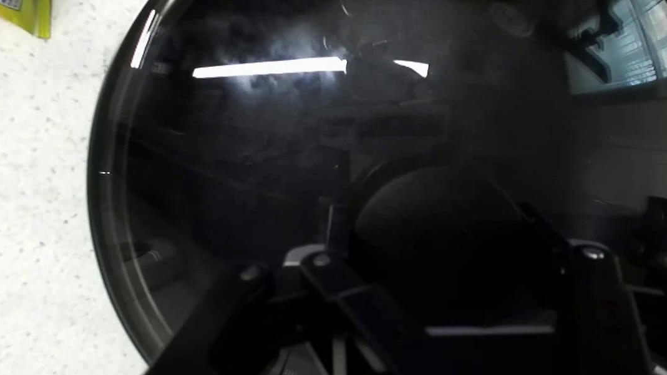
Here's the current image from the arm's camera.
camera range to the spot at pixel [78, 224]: 0.27 meters
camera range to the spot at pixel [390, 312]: 0.09 meters
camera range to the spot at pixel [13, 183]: 0.27 meters
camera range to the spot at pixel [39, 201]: 0.27 meters
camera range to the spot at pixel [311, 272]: 0.11 meters
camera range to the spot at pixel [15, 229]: 0.27 meters
